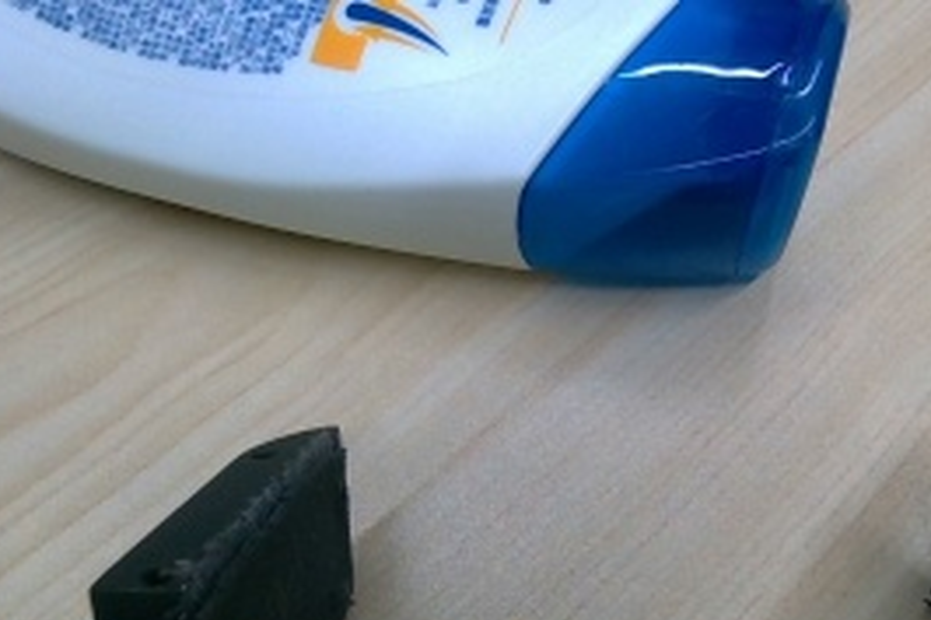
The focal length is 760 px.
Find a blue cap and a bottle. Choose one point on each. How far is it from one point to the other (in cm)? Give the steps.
Blue cap: at (666, 187), depth ≈ 10.5 cm
Bottle: at (579, 138), depth ≈ 10.3 cm
Difference in the image plane ≈ 1.3 cm
Depth difference = 10.5 − 10.3 = 0.2 cm
Distance = √(difference in the image plane² + depth difference²) = √(1.3² + 0.2²) = 1.3 cm
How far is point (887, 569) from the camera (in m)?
0.106
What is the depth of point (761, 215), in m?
0.109
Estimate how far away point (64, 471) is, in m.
0.113
